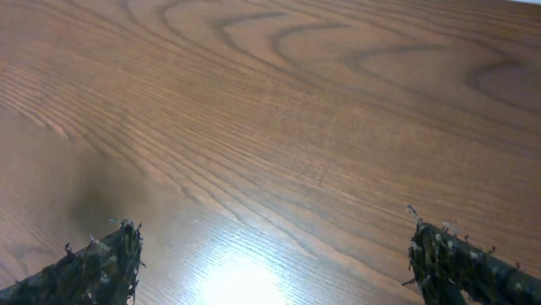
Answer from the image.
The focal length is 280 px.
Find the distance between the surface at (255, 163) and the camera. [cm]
36.6 cm

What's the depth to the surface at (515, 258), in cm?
27.6 cm

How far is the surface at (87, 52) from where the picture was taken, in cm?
47.4 cm

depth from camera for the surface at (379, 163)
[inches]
12.7 in

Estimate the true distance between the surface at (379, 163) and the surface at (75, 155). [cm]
47.5 cm

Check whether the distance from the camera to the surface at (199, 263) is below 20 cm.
no

